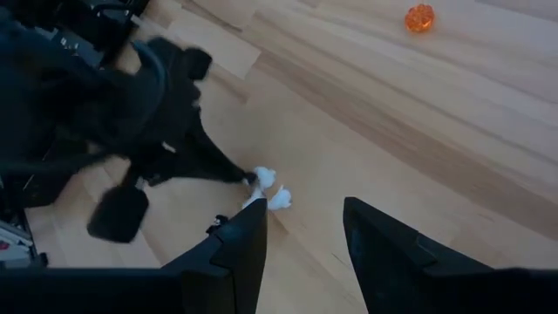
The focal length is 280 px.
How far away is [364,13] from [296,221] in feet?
0.715

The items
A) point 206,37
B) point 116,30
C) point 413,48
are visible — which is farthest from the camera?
point 116,30

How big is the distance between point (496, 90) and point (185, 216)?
0.322 metres

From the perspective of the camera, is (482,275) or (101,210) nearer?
(482,275)

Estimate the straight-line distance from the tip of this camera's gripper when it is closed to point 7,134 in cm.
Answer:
14.8

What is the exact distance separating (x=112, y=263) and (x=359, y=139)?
0.350 meters

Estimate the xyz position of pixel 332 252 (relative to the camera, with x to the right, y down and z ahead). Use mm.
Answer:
(43, 79, 240)

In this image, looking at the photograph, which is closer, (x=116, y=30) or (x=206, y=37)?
(x=206, y=37)

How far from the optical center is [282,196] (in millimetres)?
264

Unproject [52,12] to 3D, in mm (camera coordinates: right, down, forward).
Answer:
(-351, -224, 429)

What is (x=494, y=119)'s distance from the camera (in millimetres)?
209

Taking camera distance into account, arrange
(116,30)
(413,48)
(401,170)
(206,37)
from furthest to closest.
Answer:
1. (116,30)
2. (206,37)
3. (413,48)
4. (401,170)

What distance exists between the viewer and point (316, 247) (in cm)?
24.7

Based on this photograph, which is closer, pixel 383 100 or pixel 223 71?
pixel 383 100

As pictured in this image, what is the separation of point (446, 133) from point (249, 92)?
8.18 inches

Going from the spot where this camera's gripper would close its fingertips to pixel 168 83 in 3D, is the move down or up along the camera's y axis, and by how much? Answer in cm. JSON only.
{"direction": "up", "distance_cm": 6.8}

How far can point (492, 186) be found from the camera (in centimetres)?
19.9

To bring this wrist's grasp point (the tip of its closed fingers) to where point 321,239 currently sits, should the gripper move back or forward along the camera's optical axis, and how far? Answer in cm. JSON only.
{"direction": "forward", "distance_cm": 13.8}

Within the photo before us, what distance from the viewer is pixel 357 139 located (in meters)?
0.255

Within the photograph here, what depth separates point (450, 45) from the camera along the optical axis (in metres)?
0.237

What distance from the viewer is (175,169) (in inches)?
9.25

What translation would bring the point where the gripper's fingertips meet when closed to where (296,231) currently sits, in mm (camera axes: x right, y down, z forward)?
(3, 48, 151)

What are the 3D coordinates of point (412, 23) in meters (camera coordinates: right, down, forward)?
(0.117, -0.120, 0.251)

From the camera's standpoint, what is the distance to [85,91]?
0.642 ft

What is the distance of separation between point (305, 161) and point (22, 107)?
205 mm

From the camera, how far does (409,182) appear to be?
0.225 meters

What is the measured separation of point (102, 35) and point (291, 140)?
16.43 inches
